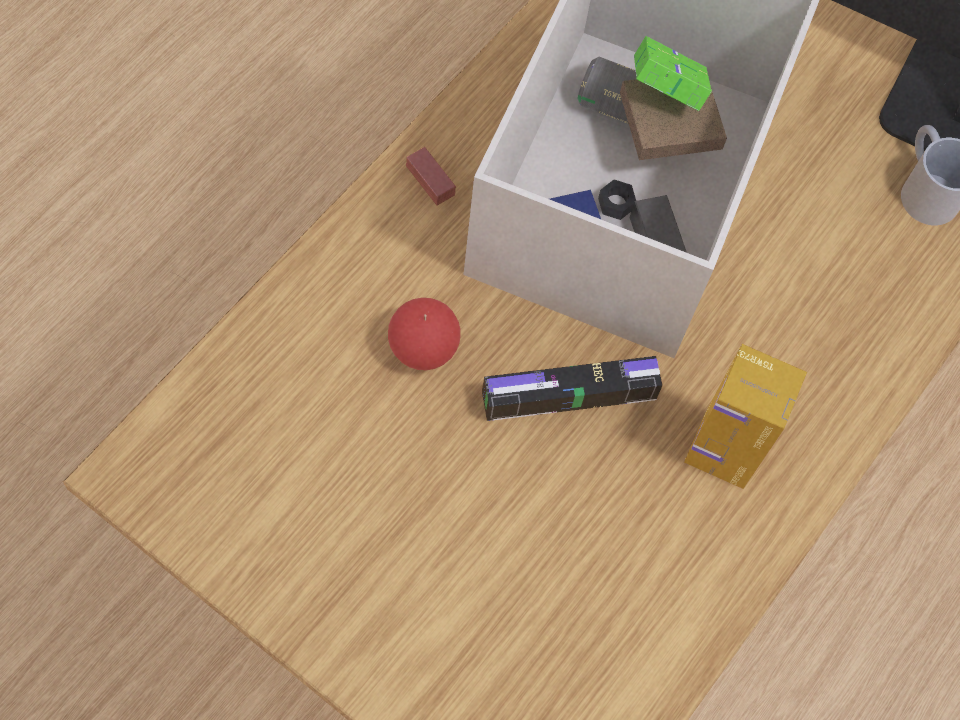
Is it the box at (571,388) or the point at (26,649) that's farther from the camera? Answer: The point at (26,649).
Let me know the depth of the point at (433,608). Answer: 1.57 metres.
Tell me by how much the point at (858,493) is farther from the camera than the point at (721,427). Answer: 0.98 metres.
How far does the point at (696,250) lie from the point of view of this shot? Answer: 1.76 metres.
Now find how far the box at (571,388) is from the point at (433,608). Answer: 0.28 metres.
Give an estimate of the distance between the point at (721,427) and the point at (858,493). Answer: 1.07 metres.
